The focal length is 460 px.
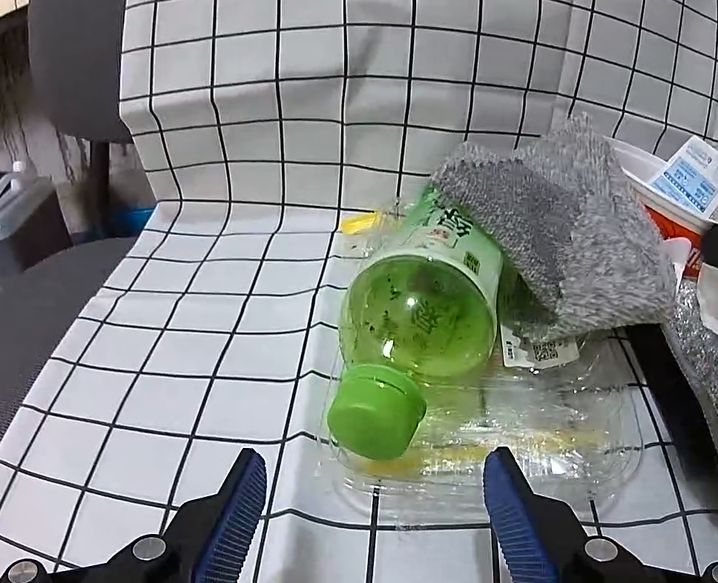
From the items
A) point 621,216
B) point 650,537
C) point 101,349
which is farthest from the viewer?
point 101,349

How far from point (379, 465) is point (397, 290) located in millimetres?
73

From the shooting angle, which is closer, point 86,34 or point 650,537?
point 650,537

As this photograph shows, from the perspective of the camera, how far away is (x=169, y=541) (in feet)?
0.23

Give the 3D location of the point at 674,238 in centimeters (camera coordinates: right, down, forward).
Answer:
(20.7, -4.1, 24.9)

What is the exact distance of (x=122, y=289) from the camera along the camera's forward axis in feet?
0.98

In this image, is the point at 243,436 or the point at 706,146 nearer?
the point at 243,436

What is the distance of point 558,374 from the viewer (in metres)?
0.22

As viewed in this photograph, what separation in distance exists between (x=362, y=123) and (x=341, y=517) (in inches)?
10.50

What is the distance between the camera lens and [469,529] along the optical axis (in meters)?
0.15

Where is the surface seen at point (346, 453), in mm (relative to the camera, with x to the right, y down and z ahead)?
(-6, 69, 187)

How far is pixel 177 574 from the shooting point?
0.209 feet

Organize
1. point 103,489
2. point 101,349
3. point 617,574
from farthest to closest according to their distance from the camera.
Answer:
point 101,349
point 103,489
point 617,574

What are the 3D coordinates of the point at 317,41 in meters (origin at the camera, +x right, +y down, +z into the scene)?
(-0.029, -0.174, 0.283)

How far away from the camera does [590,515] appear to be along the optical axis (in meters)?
0.15

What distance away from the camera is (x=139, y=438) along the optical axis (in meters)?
0.20

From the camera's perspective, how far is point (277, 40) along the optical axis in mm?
283

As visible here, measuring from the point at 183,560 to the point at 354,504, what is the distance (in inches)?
4.42

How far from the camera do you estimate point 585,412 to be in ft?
0.65

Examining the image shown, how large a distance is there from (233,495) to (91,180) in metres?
0.39

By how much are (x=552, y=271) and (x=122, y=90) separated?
1.028ft

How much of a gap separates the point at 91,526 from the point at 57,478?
1.43 inches

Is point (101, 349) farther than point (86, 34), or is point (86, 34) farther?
point (86, 34)
